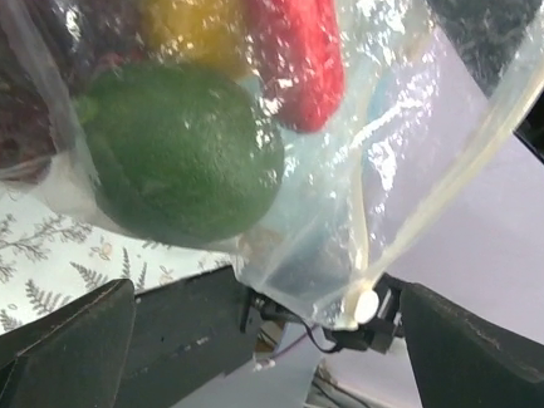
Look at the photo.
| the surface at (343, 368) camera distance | 871 millimeters |
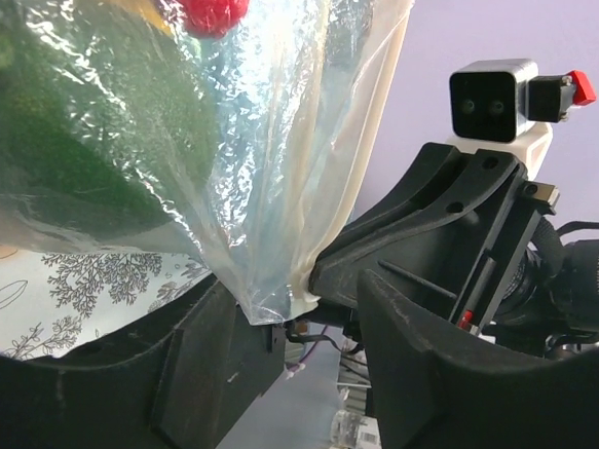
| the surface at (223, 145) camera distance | 111 millimeters |
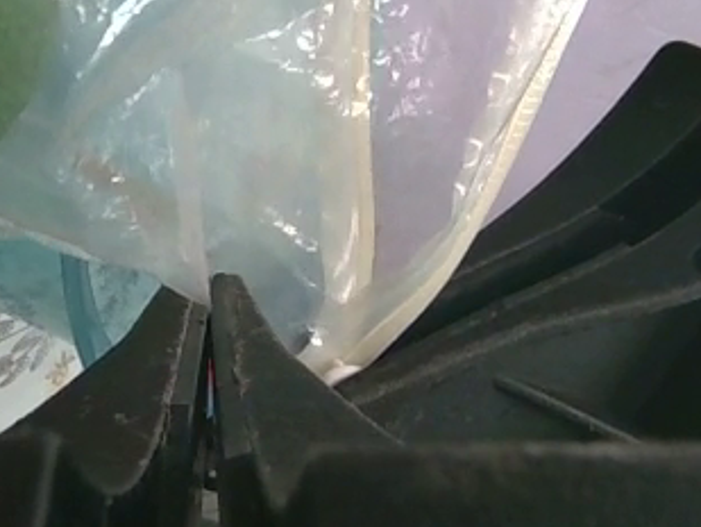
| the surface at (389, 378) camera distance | 157 millimeters |
